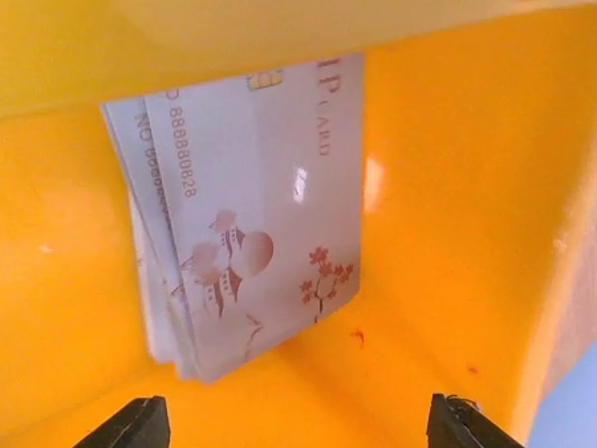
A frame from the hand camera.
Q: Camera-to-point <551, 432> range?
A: 0.371 metres
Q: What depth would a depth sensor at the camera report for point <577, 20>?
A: 0.086 metres
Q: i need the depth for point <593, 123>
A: 0.089 metres
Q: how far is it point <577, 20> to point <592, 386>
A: 0.373 metres
